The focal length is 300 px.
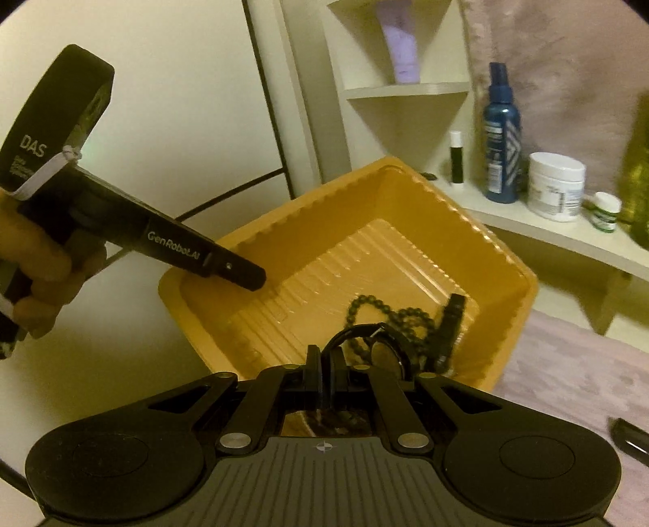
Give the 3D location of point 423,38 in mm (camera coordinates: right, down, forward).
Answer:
(125, -303, 273)

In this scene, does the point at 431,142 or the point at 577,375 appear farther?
the point at 431,142

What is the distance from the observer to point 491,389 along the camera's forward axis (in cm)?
18.7

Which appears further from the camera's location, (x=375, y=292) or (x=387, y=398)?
(x=375, y=292)

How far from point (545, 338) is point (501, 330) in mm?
74

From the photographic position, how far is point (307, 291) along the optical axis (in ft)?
0.914

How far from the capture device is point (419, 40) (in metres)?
0.277

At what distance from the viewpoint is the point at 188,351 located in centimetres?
53.9

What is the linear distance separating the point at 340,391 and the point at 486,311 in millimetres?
260

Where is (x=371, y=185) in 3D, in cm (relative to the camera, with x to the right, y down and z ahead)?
(5.1, -10.2, 30.7)

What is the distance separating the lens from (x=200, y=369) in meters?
0.572

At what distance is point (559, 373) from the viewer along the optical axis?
211 mm

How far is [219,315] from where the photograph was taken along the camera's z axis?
23.6cm

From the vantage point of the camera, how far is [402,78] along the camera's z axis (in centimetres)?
28.3

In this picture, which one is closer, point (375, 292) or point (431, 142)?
point (375, 292)

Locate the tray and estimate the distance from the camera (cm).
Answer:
(364, 226), 33.4 cm

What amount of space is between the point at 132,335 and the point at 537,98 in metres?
0.667

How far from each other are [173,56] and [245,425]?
51.7 centimetres

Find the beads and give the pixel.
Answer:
(389, 315)
